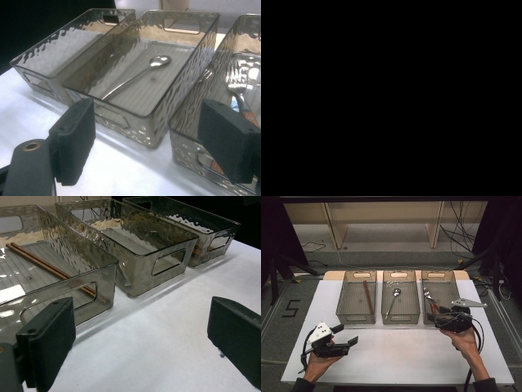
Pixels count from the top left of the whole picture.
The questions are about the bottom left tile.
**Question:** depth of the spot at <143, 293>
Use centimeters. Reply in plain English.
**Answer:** 29.5 cm from the camera.

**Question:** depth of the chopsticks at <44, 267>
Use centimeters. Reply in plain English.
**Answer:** 30.5 cm from the camera.

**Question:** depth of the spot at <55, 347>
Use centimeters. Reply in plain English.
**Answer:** 7.5 cm from the camera.

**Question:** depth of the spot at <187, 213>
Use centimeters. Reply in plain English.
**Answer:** 50.1 cm from the camera.

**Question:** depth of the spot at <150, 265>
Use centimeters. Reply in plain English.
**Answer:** 25.8 cm from the camera.

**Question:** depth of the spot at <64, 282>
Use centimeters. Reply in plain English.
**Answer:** 17.3 cm from the camera.

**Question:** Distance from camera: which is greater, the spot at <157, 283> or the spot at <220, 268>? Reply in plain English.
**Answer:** That's the spot at <220, 268>.

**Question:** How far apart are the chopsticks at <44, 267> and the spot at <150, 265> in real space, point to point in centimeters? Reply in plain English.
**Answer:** Straight line: 18.5 cm.

